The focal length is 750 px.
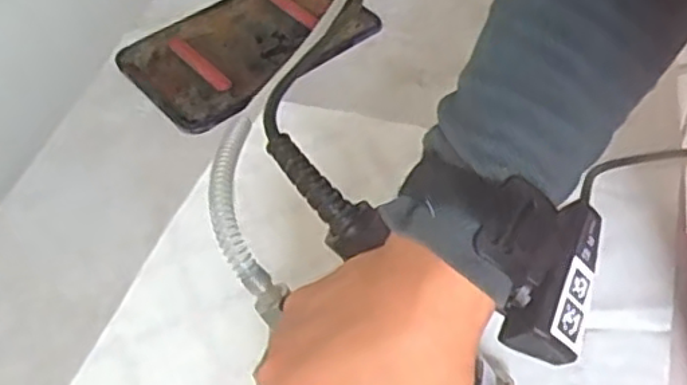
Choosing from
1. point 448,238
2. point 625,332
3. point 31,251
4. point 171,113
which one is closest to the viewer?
point 448,238

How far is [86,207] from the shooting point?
58.1 cm

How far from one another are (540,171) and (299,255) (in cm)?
27.3

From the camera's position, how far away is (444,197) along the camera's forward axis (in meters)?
0.297

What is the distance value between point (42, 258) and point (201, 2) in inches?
12.62

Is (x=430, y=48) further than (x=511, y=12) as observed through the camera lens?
Yes

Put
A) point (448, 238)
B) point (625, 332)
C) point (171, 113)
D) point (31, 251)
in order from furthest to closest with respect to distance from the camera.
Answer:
point (171, 113), point (31, 251), point (625, 332), point (448, 238)

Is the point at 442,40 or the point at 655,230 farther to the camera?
the point at 442,40

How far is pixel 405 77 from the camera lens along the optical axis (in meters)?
0.670

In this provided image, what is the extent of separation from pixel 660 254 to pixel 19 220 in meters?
0.461

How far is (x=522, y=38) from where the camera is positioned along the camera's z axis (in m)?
0.301

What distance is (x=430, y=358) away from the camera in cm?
29.5

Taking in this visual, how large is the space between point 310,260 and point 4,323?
208mm

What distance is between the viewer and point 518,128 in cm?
29.1

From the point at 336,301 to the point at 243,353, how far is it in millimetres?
187

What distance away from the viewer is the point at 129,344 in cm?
50.0

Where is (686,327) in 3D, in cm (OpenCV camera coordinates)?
(21.2, 8.4, 45.2)

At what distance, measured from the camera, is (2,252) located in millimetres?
561

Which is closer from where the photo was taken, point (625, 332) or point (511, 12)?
point (511, 12)

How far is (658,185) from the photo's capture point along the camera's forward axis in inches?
20.19

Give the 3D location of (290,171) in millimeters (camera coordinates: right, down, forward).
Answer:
(-27, -11, 390)

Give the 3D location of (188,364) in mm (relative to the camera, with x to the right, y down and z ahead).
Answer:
(-97, 108, 482)

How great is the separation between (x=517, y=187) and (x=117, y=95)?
474 millimetres
